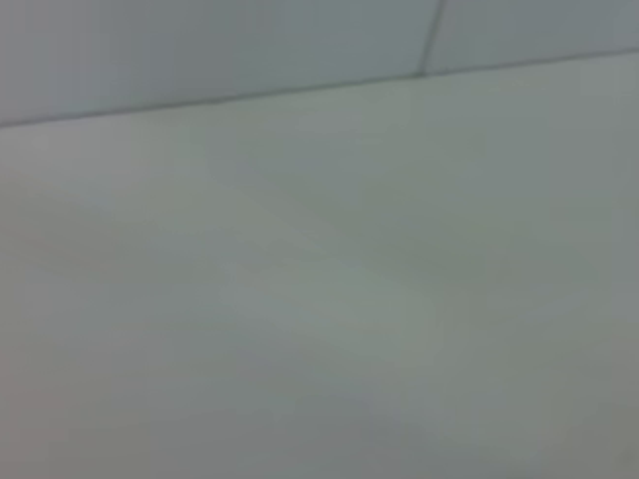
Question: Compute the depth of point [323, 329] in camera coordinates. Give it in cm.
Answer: about 36 centimetres

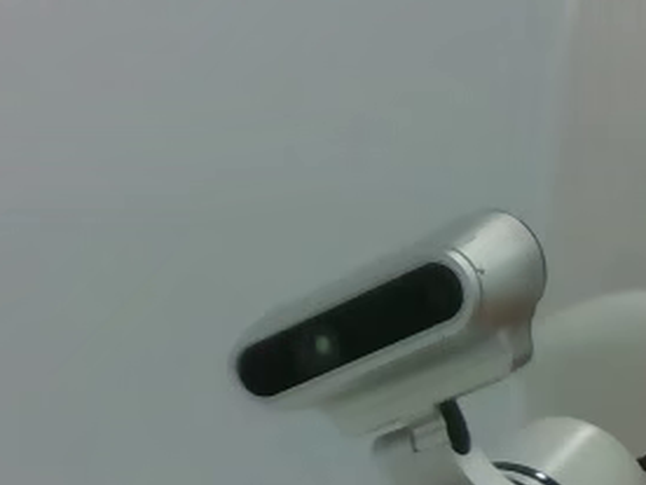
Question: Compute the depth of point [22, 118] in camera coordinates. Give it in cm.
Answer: about 79 centimetres

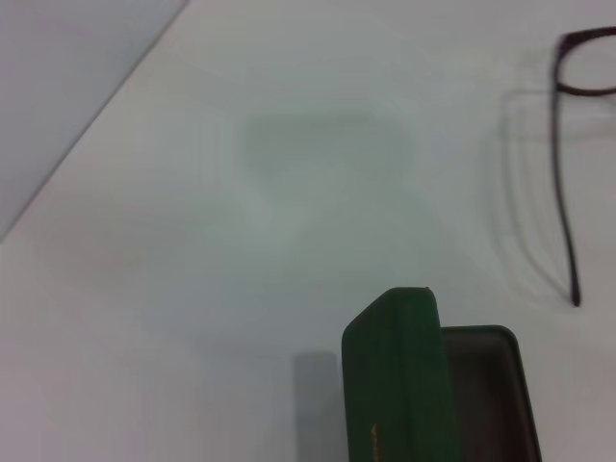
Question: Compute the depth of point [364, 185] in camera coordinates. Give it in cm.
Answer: about 34 centimetres

